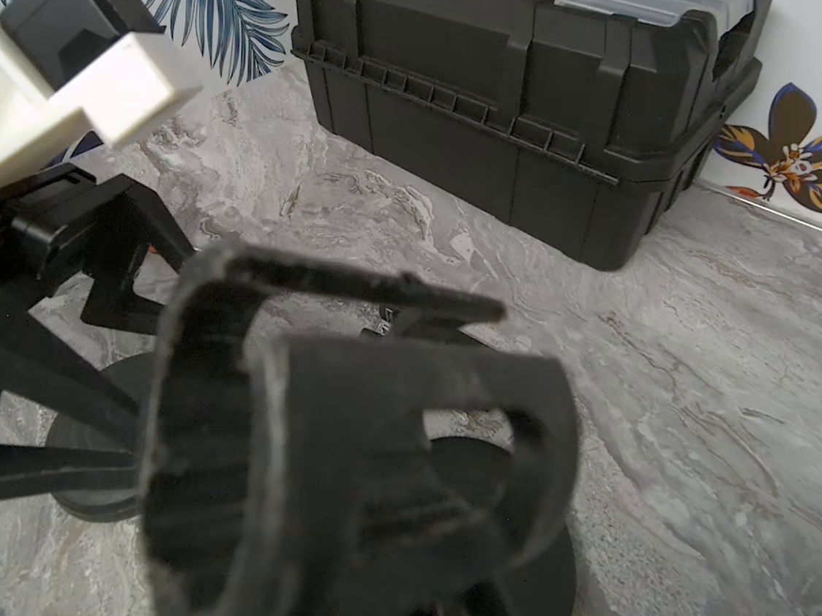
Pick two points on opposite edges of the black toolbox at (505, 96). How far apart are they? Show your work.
Real span: about 40.8 cm
Opposite edges: (308, 74), (723, 122)
Apparent span = sqrt((723 - 308)^2 + (122 - 74)^2) = 418 px
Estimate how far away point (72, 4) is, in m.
0.15
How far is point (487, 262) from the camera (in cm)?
44.0
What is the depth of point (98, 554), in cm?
29.1
